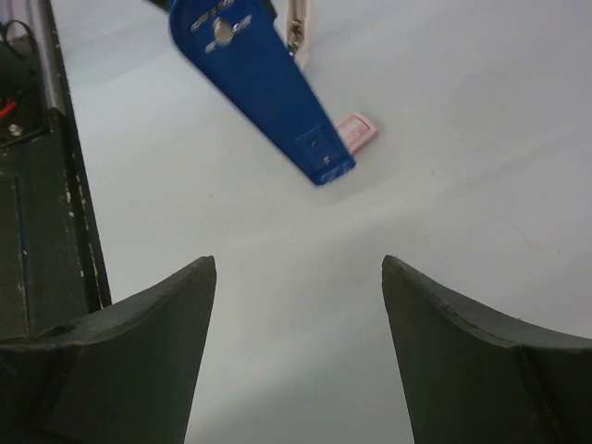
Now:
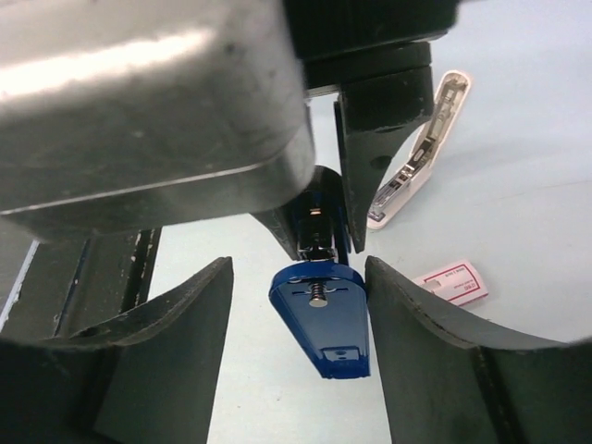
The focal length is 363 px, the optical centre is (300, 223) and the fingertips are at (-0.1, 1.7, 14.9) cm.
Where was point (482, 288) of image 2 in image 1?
[371, 128]
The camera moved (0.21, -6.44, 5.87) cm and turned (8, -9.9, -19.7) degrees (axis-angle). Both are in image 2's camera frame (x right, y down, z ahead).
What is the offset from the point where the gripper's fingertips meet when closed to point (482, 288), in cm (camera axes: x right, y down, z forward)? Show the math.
Match in image 1: (371, 128)
Lens distortion: small
With the camera's turn undone = (371, 128) rotated by (-8, 9.9, 19.7) degrees = (456, 217)
Shift in y = 217 - 288 = -71 px
Pixels from centre = 217 - 223 = -6 px
Depth = (focal length * move down - pixels from centre * move ahead) / shift = (363 * (-6.44) - (-6) * 5.87) / (-71) = (-2337.72 - (-35.22)) / (-71) = -2302.5 / (-71) = 32.4 cm
Right of the camera ~ 16.4 cm
Down from the camera ~ 5.8 cm
Offset = (right, down, depth) - fingertips = (16.4, 5.8, 32.4) - (-0.1, 1.7, 14.9) = (16.5, 4.1, 17.5) cm
Between the fingers? no
